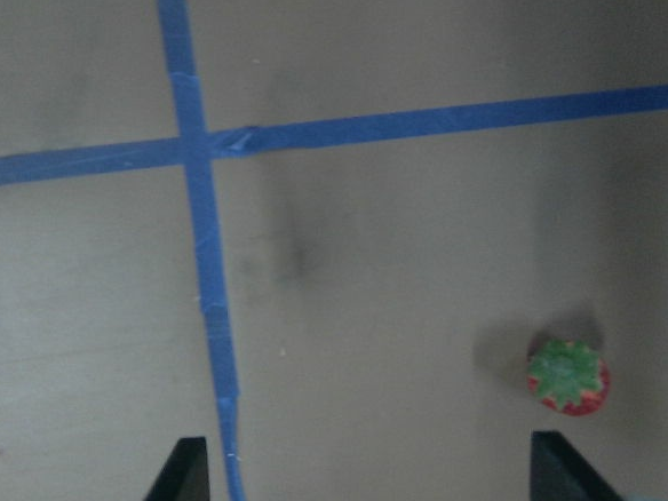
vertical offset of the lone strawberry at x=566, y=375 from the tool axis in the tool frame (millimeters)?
Looks like 4 millimeters up.
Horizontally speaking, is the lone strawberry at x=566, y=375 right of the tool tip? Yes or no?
yes
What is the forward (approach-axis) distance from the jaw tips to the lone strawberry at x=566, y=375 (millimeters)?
The lone strawberry at x=566, y=375: 54 millimeters.
